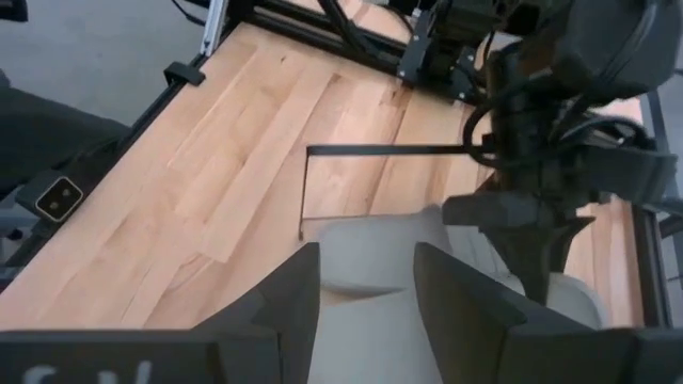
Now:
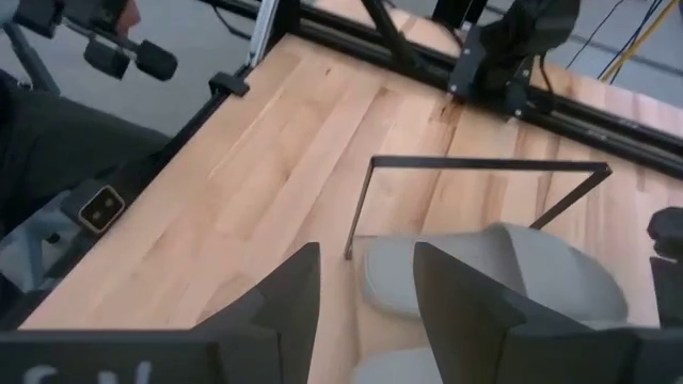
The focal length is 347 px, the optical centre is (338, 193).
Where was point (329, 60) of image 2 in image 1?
[283, 48]
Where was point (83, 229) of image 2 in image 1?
[42, 219]
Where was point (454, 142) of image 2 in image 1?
[402, 125]
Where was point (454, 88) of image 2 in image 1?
[402, 73]
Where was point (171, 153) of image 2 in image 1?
[128, 143]
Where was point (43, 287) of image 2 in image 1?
[4, 276]
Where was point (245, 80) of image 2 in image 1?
[201, 69]
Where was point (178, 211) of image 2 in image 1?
[138, 199]
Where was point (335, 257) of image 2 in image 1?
[289, 237]
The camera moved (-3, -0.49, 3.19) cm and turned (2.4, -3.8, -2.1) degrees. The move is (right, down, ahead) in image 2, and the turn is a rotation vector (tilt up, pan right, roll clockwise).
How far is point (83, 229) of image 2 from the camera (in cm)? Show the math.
In image 1: (42, 219)
Lens distortion: small
Without the rotation = (42, 219) rotated by (-2.4, 3.8, 2.1) degrees = (78, 222)
Parallax in y = 222 - 229 = -7 px, too small to triangulate
Depth ≈ 36.9 cm
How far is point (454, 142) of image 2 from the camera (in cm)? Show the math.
In image 1: (402, 125)
Lens distortion: small
Without the rotation = (402, 125) rotated by (-2.4, 3.8, 2.1) degrees = (428, 142)
Parallax in x = 428 - 454 = -26 px
Pixels from centre = 428 - 338 = 90 px
Depth = (focal length × move right - pixels from centre × move ahead) / parallax = (347 × (-3) - 90 × 3.19) / (-26) = (-1041 - 287.1) / (-26) = -1328.1 / (-26) = 51.1 cm
